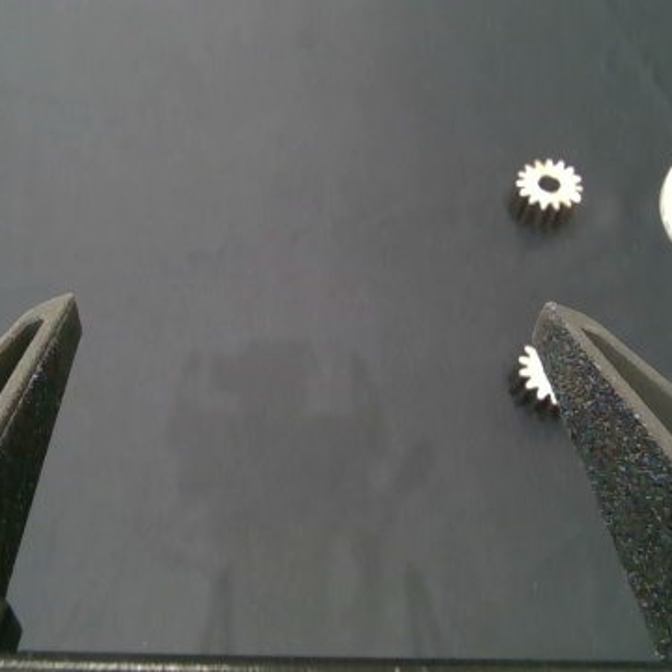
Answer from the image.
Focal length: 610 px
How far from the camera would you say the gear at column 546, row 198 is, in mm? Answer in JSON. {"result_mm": 399}
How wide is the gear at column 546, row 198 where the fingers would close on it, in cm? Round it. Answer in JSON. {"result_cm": 4}
